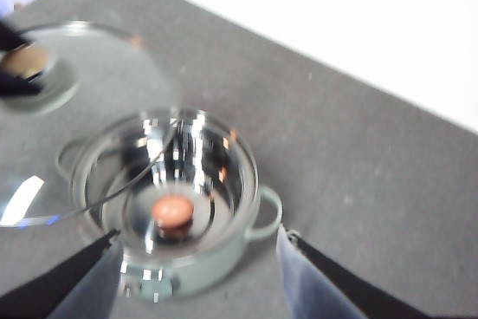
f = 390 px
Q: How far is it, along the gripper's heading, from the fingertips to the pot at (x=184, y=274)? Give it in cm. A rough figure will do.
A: 26 cm
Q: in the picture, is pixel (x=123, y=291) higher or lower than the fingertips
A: lower
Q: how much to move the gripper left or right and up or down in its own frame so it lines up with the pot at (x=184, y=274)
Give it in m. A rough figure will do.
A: left: 0.03 m, down: 0.21 m
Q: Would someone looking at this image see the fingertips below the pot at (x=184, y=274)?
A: no
